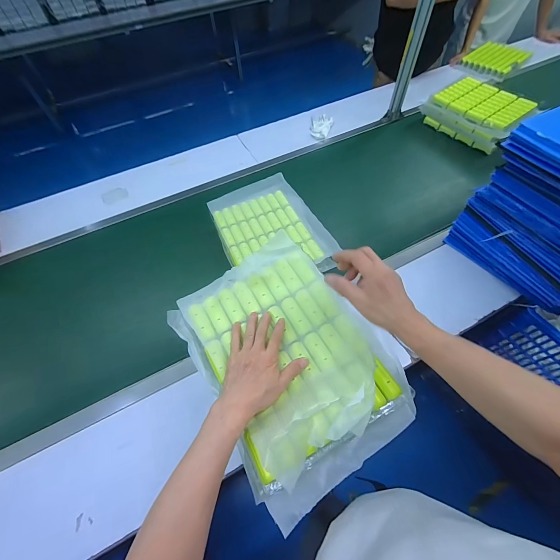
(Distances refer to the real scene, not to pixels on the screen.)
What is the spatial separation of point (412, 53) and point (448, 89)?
0.811ft

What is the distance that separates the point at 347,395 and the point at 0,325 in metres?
1.39

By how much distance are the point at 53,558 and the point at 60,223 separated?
1080mm

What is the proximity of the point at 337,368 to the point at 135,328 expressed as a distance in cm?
125.0

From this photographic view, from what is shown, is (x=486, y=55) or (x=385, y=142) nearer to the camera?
(x=385, y=142)

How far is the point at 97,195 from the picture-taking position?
3.644ft

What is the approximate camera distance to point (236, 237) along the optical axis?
2.855 feet

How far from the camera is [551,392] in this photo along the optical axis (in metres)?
0.30

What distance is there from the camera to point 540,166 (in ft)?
1.99

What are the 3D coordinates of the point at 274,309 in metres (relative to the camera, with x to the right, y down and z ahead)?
(-0.011, 0.056, 0.522)

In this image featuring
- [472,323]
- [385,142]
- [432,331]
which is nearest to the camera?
[432,331]

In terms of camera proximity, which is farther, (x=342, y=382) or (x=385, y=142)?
(x=385, y=142)

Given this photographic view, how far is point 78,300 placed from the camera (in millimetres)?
1247

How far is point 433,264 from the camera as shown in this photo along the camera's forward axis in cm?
88.6

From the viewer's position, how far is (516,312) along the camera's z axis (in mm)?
829

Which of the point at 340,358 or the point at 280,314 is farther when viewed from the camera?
the point at 280,314

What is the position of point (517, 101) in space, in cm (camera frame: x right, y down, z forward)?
(99.7, -75.1, 115.5)

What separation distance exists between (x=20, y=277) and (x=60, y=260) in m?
0.15

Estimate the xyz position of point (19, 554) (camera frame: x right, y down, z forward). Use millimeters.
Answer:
(-692, 727, 729)

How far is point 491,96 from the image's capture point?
119.3 cm

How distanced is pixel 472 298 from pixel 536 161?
381 mm

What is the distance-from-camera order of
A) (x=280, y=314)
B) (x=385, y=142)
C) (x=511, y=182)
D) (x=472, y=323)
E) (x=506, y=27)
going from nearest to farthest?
1. (x=280, y=314)
2. (x=511, y=182)
3. (x=472, y=323)
4. (x=385, y=142)
5. (x=506, y=27)

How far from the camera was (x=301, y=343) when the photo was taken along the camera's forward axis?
1.611 feet
